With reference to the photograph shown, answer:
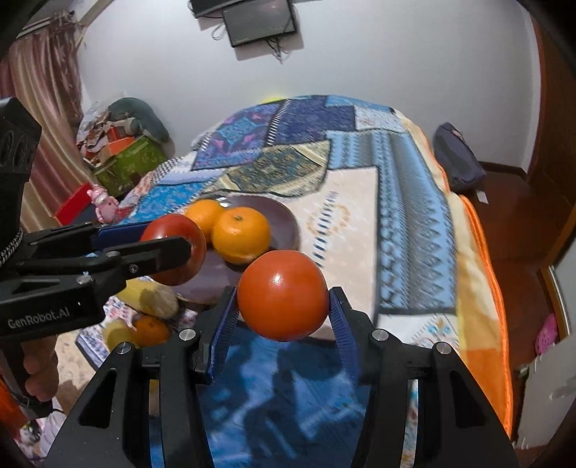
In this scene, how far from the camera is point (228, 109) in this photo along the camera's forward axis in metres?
1.299

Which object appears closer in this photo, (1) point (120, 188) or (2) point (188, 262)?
(2) point (188, 262)

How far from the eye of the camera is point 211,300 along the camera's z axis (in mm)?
215

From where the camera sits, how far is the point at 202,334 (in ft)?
0.254

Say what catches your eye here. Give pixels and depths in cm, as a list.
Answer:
- yellow fruit [151, 296]: 18.9 cm
- lighter red tomato [282, 294]: 9.6 cm
- oranges [240, 235]: 23.4 cm
- plate [283, 219]: 29.4 cm

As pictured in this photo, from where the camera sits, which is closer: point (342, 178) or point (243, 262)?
point (243, 262)

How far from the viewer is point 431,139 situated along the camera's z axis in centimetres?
118.0

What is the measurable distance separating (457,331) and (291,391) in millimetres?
157

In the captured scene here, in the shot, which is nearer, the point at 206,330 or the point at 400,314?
the point at 206,330

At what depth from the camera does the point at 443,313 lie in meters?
0.154

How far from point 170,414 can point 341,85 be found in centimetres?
147.9

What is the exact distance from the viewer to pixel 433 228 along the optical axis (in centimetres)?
19.4

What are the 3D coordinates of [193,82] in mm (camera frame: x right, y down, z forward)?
(-601, -1069, 1156)

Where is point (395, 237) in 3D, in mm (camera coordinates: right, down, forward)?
(117, -2, 208)

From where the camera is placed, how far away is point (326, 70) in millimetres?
1026

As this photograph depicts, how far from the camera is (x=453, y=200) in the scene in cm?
19.7

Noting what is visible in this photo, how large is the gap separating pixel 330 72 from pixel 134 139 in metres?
1.435

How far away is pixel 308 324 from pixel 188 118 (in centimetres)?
172.1
